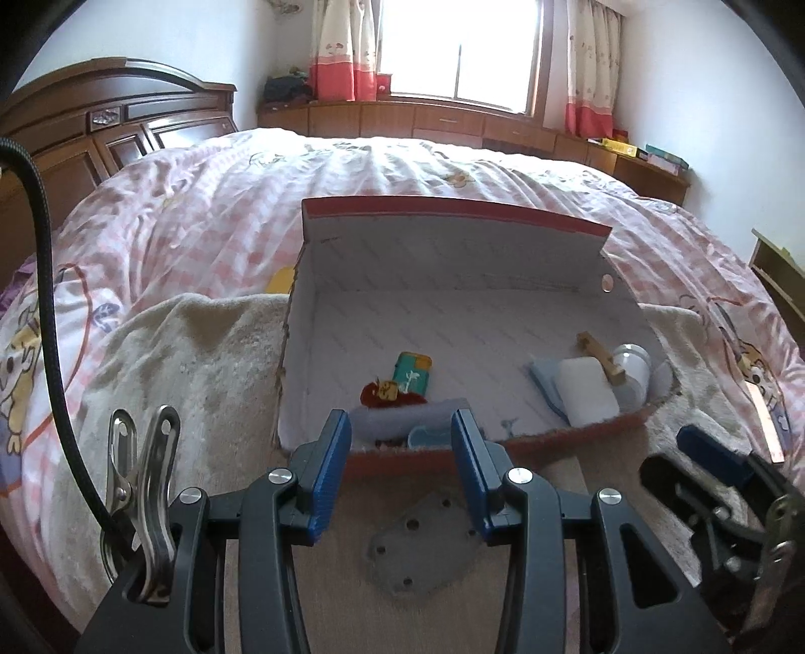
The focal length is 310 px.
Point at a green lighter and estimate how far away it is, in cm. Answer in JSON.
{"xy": [412, 374], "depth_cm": 20.4}
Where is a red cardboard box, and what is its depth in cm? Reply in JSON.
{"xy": [578, 436], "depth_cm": 15.8}
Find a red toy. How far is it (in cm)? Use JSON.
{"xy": [387, 394], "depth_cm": 18.0}
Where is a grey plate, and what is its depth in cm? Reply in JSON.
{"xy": [420, 546], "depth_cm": 14.1}
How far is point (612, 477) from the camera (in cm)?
17.2
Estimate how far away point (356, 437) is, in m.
0.171
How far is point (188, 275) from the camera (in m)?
0.286
